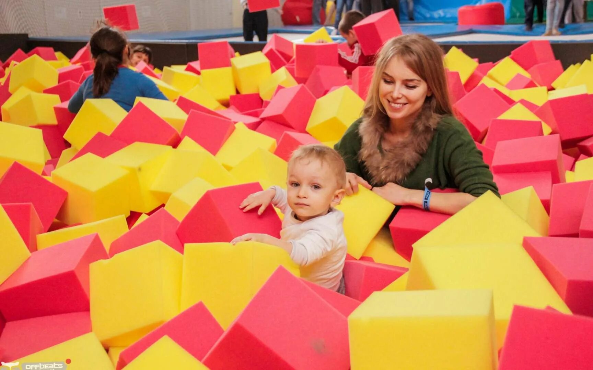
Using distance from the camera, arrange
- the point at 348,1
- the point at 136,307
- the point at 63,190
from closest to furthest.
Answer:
the point at 136,307 < the point at 63,190 < the point at 348,1

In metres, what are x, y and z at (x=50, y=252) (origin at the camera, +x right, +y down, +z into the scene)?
(-0.57, 0.16, 1.33)

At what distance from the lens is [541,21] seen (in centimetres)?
661

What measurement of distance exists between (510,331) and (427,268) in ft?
0.83

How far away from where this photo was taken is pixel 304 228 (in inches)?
51.8

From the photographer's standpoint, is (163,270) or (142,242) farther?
(142,242)

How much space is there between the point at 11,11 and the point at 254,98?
144 inches

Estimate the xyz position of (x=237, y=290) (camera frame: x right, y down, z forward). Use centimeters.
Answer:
(-12, 22, 117)

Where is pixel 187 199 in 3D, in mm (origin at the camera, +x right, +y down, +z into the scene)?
(-300, 40, 1580)

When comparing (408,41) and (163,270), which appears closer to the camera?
(163,270)

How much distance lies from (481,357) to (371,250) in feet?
2.56

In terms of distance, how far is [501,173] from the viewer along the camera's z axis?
1.76m

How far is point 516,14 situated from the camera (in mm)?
8211

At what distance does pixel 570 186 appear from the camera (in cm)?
145

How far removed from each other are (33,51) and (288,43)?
2.16 metres

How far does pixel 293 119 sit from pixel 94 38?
100cm

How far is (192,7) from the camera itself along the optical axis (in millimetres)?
8148

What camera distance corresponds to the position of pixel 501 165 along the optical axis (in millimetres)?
1747

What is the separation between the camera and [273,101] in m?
2.56

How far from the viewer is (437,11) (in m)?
9.12

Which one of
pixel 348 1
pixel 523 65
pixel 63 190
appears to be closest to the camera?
pixel 63 190

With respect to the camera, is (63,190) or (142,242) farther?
(63,190)

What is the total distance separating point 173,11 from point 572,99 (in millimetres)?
6571
